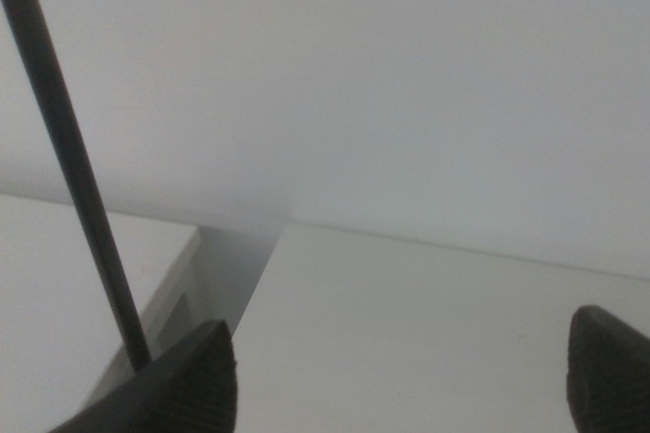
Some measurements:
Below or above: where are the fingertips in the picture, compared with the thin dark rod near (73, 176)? Below
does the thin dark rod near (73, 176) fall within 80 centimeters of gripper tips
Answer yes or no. Yes
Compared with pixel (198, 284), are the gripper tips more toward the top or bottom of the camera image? Bottom
